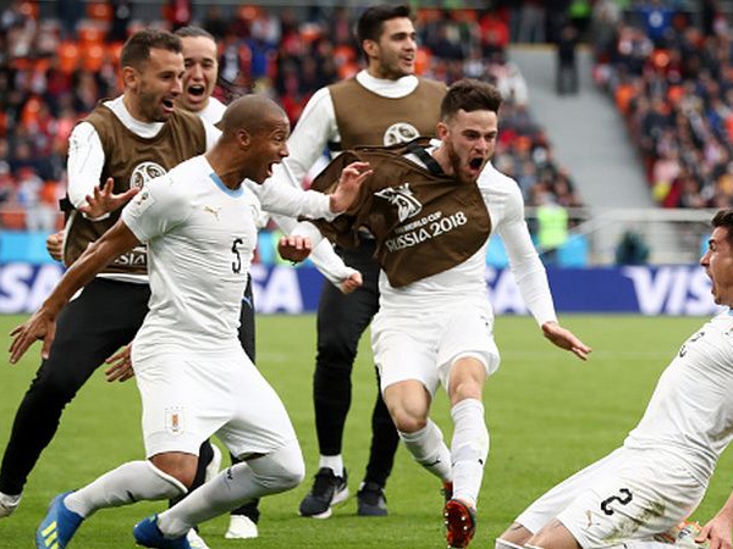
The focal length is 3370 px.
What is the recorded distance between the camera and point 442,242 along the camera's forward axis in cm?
1693

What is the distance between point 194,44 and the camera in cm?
1745

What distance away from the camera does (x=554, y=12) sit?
78.6 meters

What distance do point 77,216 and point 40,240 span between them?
3452 cm

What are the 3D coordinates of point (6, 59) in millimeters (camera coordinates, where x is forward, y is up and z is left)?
(63179, 4041, 6742)

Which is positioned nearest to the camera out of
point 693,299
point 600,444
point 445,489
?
point 445,489

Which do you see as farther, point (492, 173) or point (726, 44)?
point (726, 44)

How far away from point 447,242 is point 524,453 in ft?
22.2

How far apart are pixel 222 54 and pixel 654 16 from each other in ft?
54.8

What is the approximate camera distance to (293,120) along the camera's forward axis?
60.6 meters

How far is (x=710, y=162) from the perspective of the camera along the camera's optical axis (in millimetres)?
68047

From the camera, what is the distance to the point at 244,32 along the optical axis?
67.7 m

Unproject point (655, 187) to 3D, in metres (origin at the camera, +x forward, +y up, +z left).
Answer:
(68.75, 1.79, -5.90)

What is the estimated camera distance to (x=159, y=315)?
578 inches

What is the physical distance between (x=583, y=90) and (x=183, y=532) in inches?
2478

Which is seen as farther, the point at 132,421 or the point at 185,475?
the point at 132,421

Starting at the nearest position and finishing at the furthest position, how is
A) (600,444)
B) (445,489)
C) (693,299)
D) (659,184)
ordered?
1. (445,489)
2. (600,444)
3. (693,299)
4. (659,184)

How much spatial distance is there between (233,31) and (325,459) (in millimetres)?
49387

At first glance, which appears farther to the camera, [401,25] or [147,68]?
[401,25]

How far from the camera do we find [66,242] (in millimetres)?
16237

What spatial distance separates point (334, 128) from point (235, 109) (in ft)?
14.9

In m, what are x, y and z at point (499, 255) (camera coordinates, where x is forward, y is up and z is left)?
(52.95, 0.30, -2.09)

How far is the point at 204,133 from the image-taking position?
1662 cm
